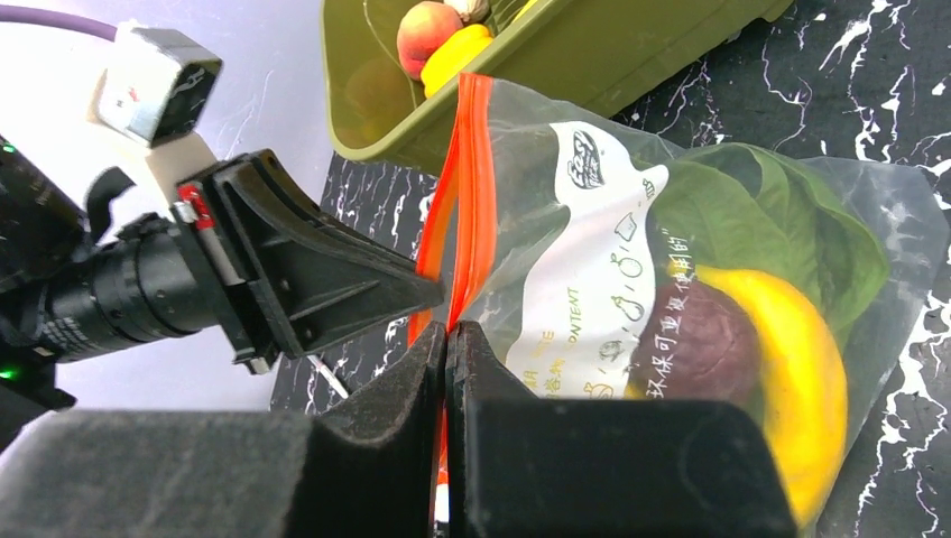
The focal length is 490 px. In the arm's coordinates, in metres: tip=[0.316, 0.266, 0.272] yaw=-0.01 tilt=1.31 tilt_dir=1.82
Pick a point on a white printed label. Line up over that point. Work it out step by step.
White printed label: pixel (589, 280)
Going straight down, the gripper lands at: (720, 385)
Gap right in the image: about 0.024 m (measured parallel to the ground, though from here the point appears left of the landing spot)
Gap up in the image: about 0.020 m
Image right, in the arm's axes = (cos(yaw), sin(yaw)) = (cos(-0.01), sin(-0.01)) = (1.000, -0.010)
Image up, in the arm's axes = (-sin(yaw), cos(yaw)) = (0.010, 1.000)
Move = gap right * image right + gap up * image up = 0.024 * (1.000, -0.010) + 0.020 * (0.010, 1.000) = (0.024, 0.020) m
Target = tip + move = (0.316, 0.266) + (0.024, 0.020) = (0.340, 0.286) m
Length of the move = sqrt(0.024^2 + 0.020^2) = 0.031 m
Lined up already (within 0.02 m)? 0.031 >= 0.02, so no
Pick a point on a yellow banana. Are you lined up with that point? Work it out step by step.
Yellow banana: pixel (803, 370)
Going straight down, the gripper lands at: (720, 385)
Gap right in the image: about 0.064 m
Gap up in the image: about -0.005 m (measured parallel to the ground, though from here the point appears above the landing spot)
Image right, in the arm's axes = (cos(yaw), sin(yaw)) = (cos(-0.01), sin(-0.01)) = (1.000, -0.010)
Image up, in the arm's axes = (-sin(yaw), cos(yaw)) = (0.010, 1.000)
Move = gap right * image right + gap up * image up = 0.064 * (1.000, -0.010) + (-0.005) * (0.010, 1.000) = (0.064, -0.006) m
Target = tip + move = (0.316, 0.266) + (0.064, -0.006) = (0.380, 0.260) m
Length of the move = sqrt(0.064^2 + (-0.006)^2) = 0.064 m
Lined up (within 0.02 m)? 0.064 >= 0.02, so no
